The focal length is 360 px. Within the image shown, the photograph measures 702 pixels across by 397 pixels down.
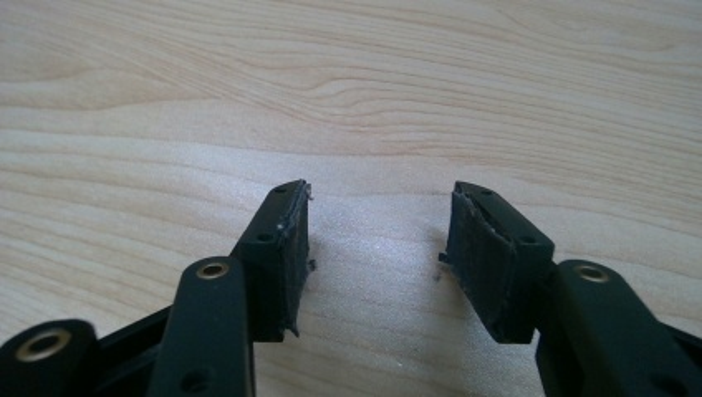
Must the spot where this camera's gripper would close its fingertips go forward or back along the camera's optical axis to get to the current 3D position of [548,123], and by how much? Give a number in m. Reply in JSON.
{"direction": "forward", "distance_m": 0.023}

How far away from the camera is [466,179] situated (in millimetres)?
123

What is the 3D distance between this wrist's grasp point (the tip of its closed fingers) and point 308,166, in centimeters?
3.2

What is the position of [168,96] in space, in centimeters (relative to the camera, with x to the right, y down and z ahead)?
(-7.2, -4.0, 14.1)

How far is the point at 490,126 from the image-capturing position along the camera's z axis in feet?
0.441

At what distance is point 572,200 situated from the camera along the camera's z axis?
11.9 centimetres

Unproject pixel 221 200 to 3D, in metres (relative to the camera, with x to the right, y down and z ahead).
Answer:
(-0.042, 0.001, 0.118)

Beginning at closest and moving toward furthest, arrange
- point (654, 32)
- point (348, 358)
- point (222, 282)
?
point (222, 282)
point (348, 358)
point (654, 32)

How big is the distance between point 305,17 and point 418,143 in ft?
0.285

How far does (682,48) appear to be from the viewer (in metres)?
0.157

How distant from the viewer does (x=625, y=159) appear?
0.417 feet

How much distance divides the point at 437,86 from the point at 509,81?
0.098 ft

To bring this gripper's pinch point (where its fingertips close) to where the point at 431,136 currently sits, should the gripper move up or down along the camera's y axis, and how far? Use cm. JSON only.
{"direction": "up", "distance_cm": 2.9}

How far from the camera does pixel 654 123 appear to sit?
13.6cm

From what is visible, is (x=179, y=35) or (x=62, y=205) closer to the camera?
(x=62, y=205)

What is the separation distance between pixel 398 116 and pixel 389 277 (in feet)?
0.205

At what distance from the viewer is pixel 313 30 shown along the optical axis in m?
0.162

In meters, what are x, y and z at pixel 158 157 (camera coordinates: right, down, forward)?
(-0.068, -0.014, 0.127)

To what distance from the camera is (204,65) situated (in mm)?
150

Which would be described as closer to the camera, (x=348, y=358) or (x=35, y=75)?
(x=348, y=358)

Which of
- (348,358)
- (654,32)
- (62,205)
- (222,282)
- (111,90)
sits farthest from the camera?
(654,32)

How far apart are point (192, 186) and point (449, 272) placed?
3.44 inches

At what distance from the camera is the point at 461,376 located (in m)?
0.093

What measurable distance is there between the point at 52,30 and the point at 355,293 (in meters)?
0.181

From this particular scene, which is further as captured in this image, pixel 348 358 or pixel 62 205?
pixel 62 205

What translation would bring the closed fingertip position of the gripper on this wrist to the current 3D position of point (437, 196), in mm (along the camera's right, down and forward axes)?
(20, -7, 7)
